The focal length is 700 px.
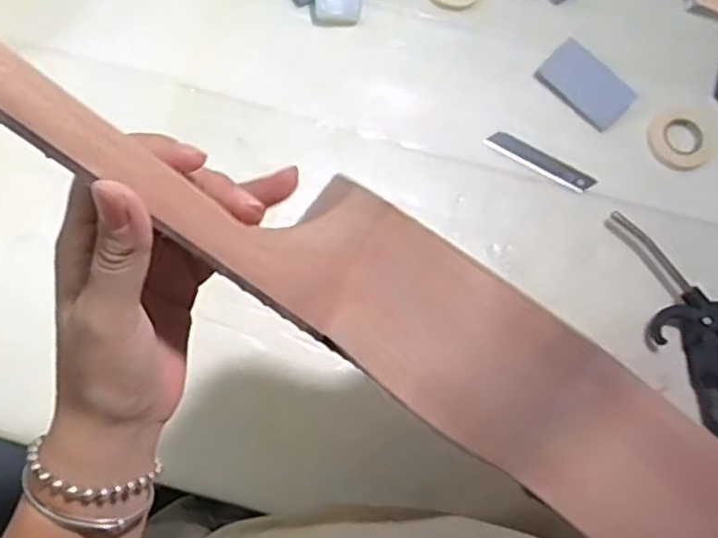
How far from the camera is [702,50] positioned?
669 millimetres

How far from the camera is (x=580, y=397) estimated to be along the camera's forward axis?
1.039 ft

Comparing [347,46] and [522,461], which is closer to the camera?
[522,461]

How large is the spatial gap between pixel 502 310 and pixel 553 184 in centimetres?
39.7

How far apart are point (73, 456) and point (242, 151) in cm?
39.7

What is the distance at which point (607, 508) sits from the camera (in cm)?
33.6

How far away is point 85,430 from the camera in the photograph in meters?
0.252

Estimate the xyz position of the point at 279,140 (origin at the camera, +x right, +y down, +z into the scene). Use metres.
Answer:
(-0.072, -0.111, 0.606)

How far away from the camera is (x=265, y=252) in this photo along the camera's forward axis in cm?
27.5

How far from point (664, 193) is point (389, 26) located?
0.903 feet

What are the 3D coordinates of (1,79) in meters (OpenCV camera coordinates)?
(-0.106, -0.056, 0.193)

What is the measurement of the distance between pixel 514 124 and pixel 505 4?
11.4 cm

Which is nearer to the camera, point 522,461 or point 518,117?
point 522,461

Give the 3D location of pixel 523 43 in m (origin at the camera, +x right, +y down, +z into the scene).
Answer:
(0.140, -0.200, 0.665)

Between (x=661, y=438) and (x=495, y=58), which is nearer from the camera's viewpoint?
(x=661, y=438)

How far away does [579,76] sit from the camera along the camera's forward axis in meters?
0.652

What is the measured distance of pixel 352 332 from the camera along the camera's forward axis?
27.9 cm

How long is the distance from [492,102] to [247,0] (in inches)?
9.47

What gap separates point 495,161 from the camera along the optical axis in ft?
2.086

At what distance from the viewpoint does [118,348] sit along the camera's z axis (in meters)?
0.236

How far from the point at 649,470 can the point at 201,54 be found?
507mm
